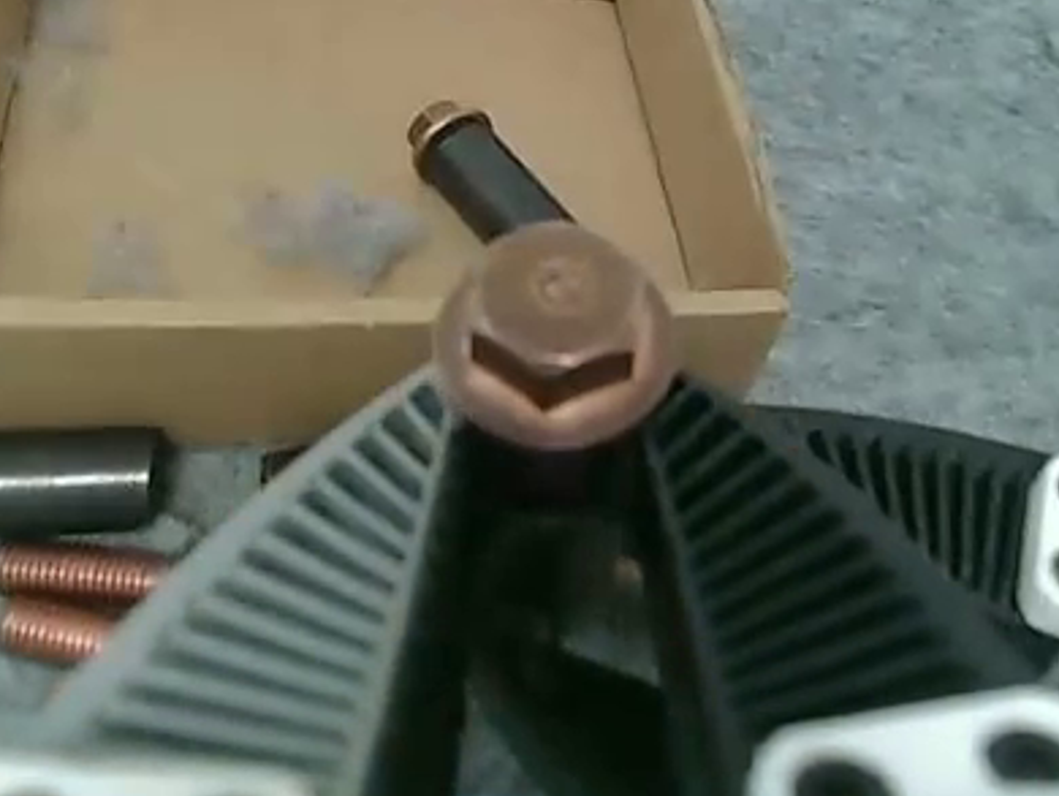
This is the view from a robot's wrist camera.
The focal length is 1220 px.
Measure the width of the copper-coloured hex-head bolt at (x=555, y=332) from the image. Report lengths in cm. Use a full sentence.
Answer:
The copper-coloured hex-head bolt at (x=555, y=332) is approximately 2.1 cm in width.
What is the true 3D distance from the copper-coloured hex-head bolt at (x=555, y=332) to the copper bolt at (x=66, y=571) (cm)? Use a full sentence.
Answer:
The copper-coloured hex-head bolt at (x=555, y=332) and the copper bolt at (x=66, y=571) sit about 13.9 cm from each other.
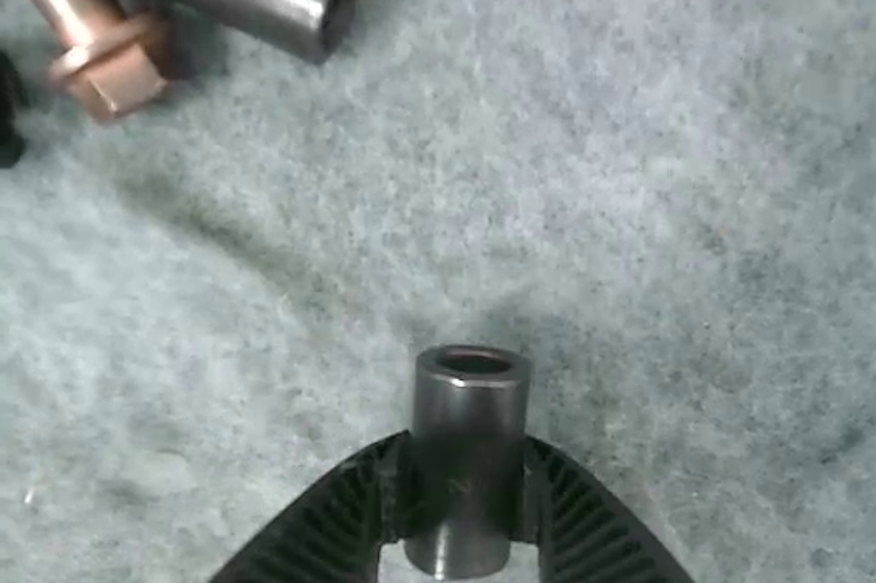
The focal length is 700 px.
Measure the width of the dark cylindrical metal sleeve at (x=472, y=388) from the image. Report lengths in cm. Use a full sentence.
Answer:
The dark cylindrical metal sleeve at (x=472, y=388) is approximately 1.8 cm in width.
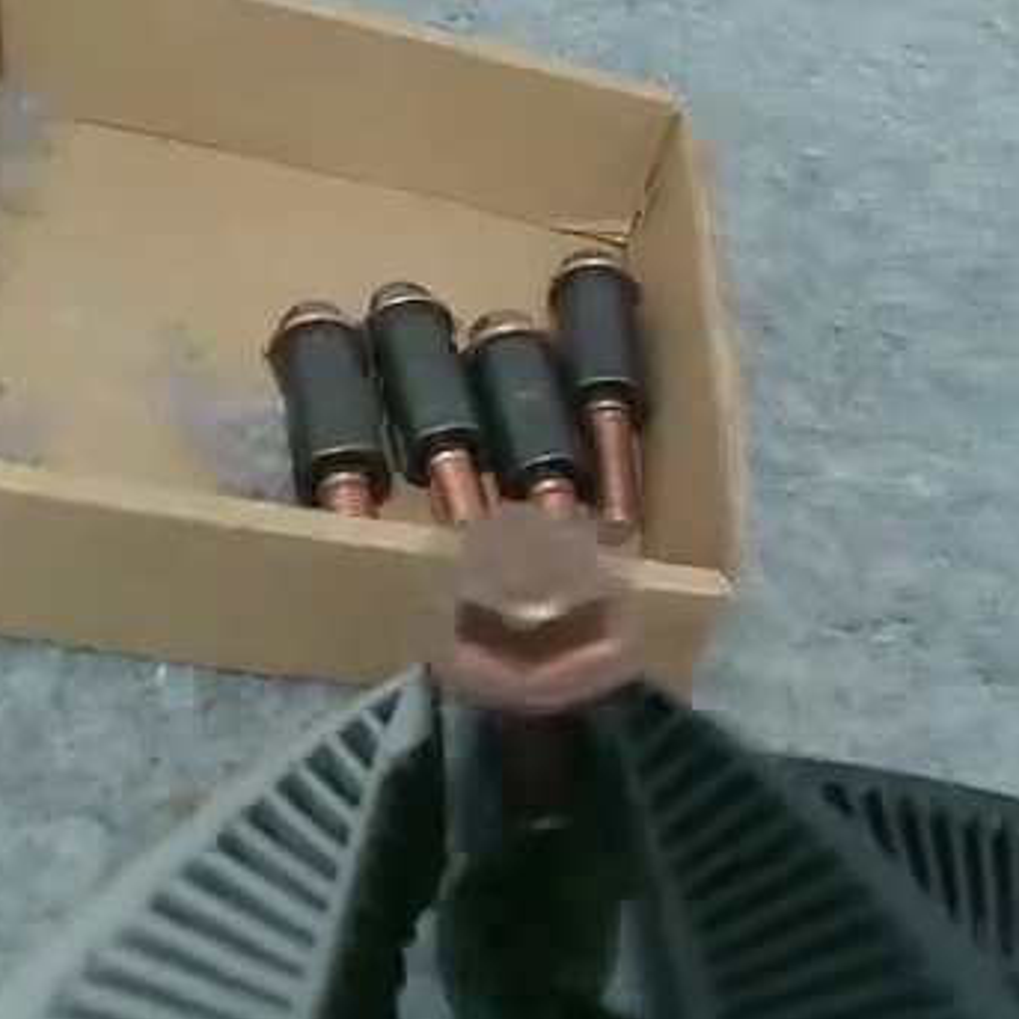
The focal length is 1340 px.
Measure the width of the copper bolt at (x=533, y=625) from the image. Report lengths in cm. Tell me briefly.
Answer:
The copper bolt at (x=533, y=625) is approximately 1.8 cm in width.
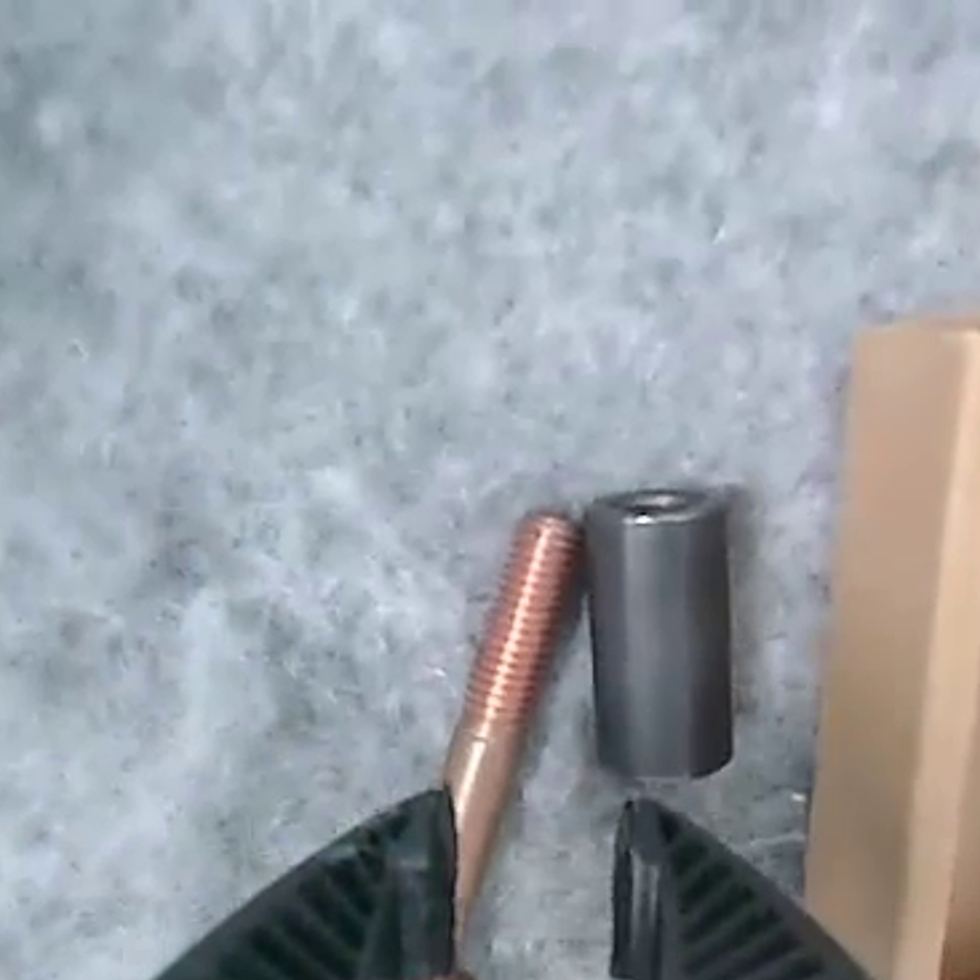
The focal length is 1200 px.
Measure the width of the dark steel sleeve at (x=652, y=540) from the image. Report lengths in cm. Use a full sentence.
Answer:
The dark steel sleeve at (x=652, y=540) is approximately 1.8 cm in width.
